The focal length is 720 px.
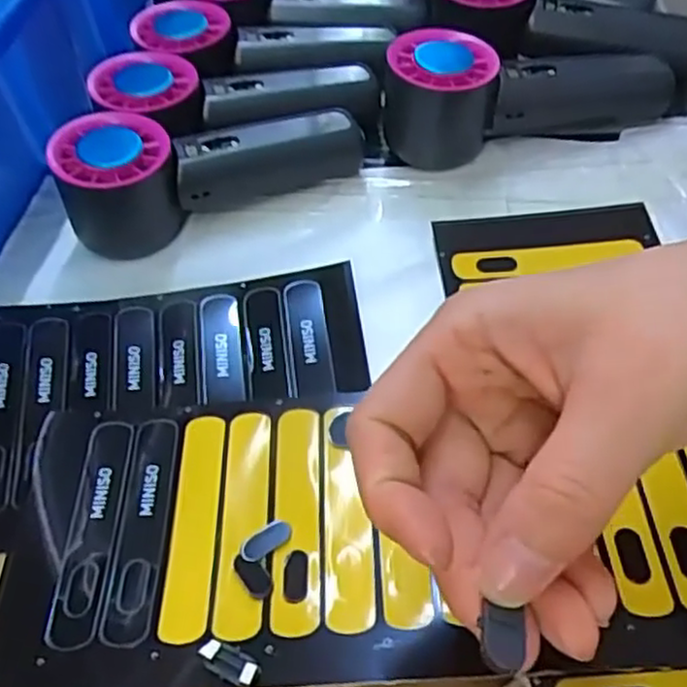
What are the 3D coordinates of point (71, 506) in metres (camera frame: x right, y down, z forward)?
(-0.108, 0.064, 0.285)

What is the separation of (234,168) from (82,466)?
16.7cm

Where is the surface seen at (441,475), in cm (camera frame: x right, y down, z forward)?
(2.5, 3.3, 18.1)

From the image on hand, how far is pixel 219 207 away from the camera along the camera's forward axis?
370mm

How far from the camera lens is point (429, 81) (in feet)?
1.183

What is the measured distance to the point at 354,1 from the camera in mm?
459

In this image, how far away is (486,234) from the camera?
14.11 inches

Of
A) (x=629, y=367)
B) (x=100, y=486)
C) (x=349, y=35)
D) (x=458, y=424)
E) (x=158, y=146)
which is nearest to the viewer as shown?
(x=629, y=367)

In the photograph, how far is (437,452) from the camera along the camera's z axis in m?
0.183

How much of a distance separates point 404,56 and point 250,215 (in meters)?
0.116

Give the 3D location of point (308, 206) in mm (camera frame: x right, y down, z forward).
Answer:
(-19, -72, 379)

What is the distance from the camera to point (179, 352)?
12.71 inches

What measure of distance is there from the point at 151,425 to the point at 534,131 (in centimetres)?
26.3

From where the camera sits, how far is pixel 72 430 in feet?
1.003

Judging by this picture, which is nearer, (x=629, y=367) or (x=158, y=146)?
(x=629, y=367)

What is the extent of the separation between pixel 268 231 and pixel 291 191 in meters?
0.026

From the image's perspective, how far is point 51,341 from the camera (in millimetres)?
326

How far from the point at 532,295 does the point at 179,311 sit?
0.655 ft

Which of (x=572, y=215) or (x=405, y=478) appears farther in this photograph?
(x=572, y=215)

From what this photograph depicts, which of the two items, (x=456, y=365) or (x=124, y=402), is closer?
(x=456, y=365)

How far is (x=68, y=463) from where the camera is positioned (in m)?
0.297

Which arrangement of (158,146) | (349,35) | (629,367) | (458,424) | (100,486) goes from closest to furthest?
(629,367), (458,424), (100,486), (158,146), (349,35)

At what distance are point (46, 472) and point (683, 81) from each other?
0.405 metres
